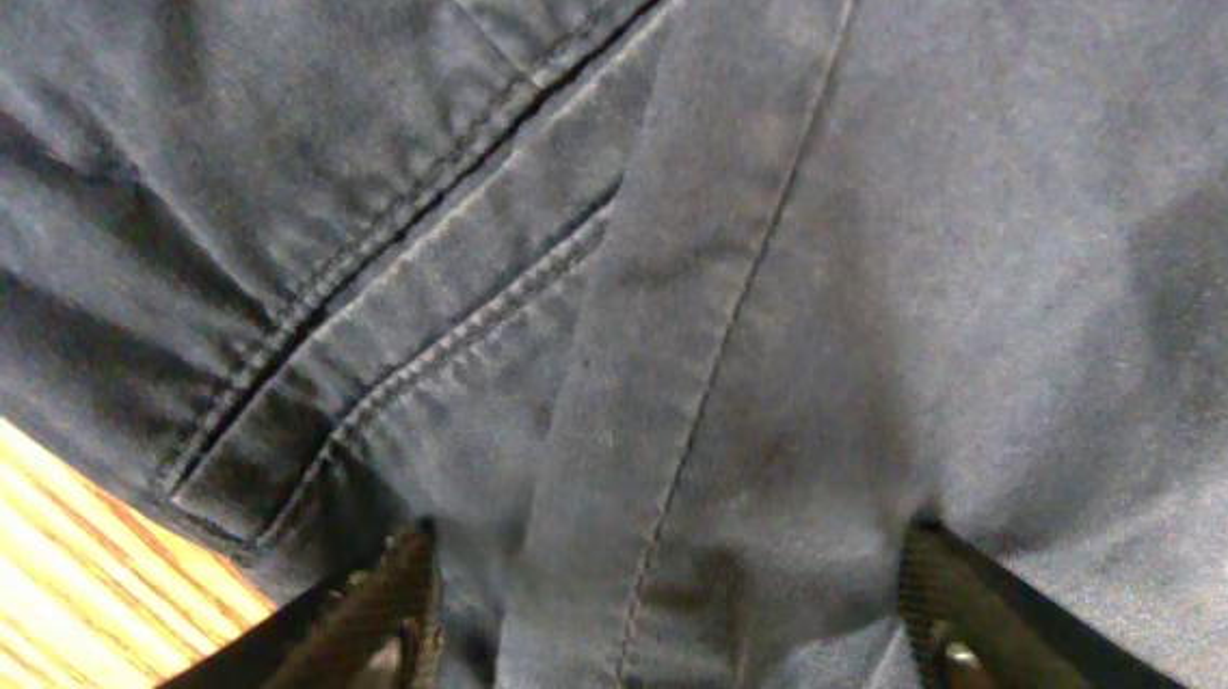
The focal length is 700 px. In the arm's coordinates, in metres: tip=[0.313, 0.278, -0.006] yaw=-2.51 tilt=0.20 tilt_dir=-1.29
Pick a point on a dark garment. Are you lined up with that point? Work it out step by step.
Dark garment: pixel (664, 242)
Spot straight below the gripper: (683, 555)
Gap right in the image ≈ -0.003 m
Gap up in the image ≈ 0.043 m
Image right, in the arm's axes = (cos(yaw), sin(yaw)) = (cos(-2.51), sin(-2.51)) = (-0.807, -0.590)
Image up, in the arm's axes = (-sin(yaw), cos(yaw)) = (0.590, -0.807)
Move = gap right × image right + gap up × image up = -0.003 × (-0.807, -0.590) + 0.043 × (0.590, -0.807) = (0.028, -0.033) m
Goal = tip + move = (0.313, 0.278) + (0.028, -0.033) = (0.341, 0.245) m
Length of the move = √(0.028² + (-0.033)²) = 0.043 m
Lined up (within 0.02 m)? 0.043 ≥ 0.02, so no
